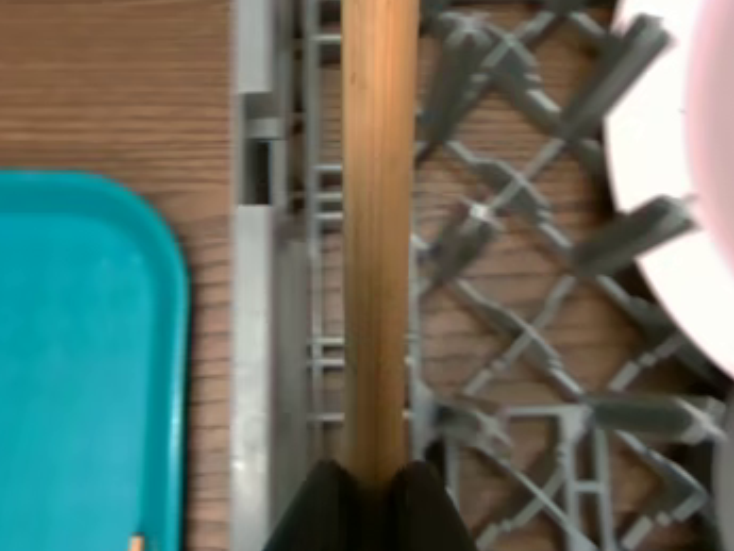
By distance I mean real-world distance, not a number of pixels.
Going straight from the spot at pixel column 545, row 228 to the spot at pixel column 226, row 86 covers 13.8 centimeters.
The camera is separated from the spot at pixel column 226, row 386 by 25.6 centimeters.
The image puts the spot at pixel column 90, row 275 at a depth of 26.0 centimeters.
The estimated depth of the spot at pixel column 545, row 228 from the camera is 25.3 centimeters.
